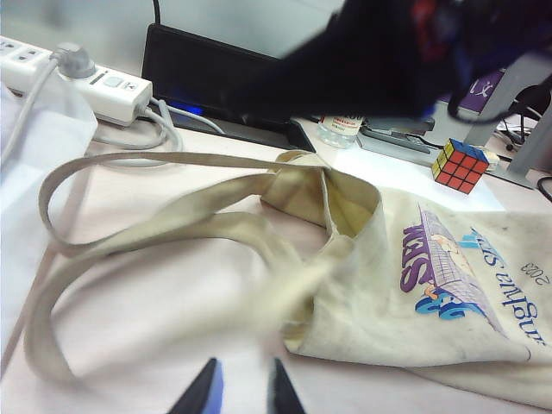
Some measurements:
The bag at pixel (395, 293) lies to the gripper's right.
The distance separating the white power strip from the fingertips is 39.7 cm.
The along-axis distance from the fingertips to the bag at pixel (395, 293) works out to 19.4 cm.
